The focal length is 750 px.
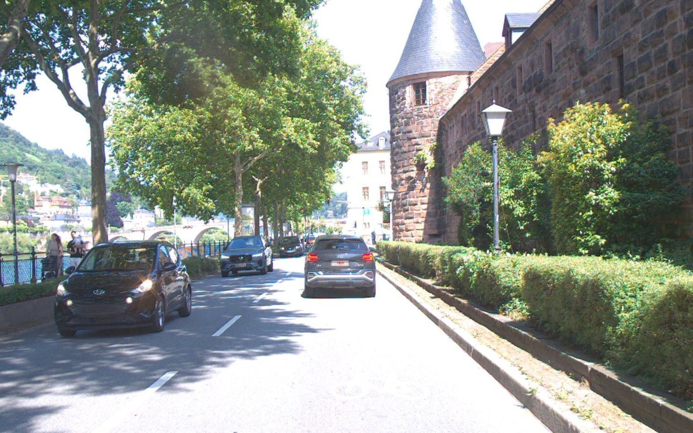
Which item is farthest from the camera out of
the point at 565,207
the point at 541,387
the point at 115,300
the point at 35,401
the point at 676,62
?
the point at 565,207

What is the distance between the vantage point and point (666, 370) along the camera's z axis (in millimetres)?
5664

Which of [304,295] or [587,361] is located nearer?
[587,361]

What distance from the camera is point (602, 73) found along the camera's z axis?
22.3m

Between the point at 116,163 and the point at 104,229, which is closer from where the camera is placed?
the point at 104,229

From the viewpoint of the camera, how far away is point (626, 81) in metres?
20.7

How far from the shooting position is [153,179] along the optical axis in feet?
162

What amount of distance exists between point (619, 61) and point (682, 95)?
4244 millimetres

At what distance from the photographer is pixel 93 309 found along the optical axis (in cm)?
1182

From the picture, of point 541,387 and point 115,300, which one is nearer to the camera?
point 541,387

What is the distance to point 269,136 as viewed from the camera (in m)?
56.2

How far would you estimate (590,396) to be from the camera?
20.3ft

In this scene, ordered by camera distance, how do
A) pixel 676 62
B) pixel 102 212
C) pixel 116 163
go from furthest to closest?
1. pixel 116 163
2. pixel 102 212
3. pixel 676 62

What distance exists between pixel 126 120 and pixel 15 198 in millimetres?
29462

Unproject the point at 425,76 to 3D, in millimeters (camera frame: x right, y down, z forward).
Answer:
(5393, -9105, 51045)

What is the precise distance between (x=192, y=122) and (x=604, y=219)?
106ft

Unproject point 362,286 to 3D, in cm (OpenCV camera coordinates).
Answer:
(39, 159, 1785)

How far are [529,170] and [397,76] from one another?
28800 millimetres

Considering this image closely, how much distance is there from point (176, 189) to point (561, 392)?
44.6 metres

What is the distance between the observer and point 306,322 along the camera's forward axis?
1331cm

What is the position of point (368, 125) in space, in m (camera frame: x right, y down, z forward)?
(1.63, -6.49, 56.14)

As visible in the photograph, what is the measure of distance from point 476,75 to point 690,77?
78.8 feet

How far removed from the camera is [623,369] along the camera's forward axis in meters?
6.32
